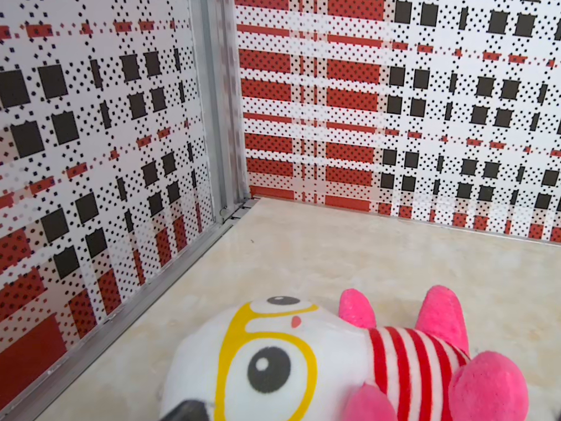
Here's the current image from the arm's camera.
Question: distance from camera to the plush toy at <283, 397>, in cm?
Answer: 18.2cm.

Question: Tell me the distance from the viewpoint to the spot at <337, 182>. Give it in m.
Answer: 0.533m.

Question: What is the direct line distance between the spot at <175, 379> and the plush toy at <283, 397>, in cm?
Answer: 5.9cm.

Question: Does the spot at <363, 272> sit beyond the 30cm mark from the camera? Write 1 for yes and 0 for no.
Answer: 1

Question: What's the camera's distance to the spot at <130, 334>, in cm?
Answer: 33.9cm.

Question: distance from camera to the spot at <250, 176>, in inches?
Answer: 22.6in.

